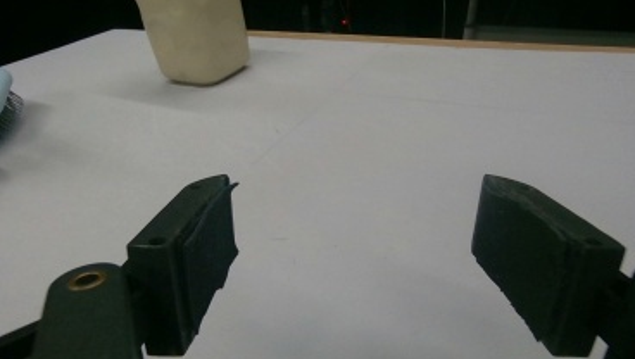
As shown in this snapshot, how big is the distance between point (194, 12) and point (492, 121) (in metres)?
0.275

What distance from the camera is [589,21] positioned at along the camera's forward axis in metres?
1.388

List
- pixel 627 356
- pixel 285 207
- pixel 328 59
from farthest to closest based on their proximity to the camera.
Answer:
pixel 328 59
pixel 285 207
pixel 627 356

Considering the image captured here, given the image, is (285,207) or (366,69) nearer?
(285,207)

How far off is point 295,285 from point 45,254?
143 millimetres

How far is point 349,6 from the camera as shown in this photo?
189.6 cm

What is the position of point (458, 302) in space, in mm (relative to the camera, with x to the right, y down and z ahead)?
(59, 52, 154)

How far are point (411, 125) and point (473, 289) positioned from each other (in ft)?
0.499

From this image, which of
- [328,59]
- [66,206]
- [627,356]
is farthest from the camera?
[328,59]

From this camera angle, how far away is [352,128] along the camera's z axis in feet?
0.940

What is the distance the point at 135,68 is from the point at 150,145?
227 mm

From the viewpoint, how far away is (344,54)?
437 mm

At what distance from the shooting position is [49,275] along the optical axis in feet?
0.628

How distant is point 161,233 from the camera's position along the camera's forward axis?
72 millimetres

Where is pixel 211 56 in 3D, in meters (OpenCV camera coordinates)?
(-0.104, -0.121, 0.373)

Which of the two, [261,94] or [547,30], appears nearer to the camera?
[261,94]

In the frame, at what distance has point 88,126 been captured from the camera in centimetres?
34.0

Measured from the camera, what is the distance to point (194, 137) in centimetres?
30.1

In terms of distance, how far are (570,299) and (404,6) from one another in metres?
1.823

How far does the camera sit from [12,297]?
181 mm

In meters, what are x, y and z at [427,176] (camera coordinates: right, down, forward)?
(0.067, -0.002, 0.227)

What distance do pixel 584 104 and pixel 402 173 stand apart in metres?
0.166

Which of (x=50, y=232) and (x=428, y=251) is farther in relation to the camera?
(x=50, y=232)
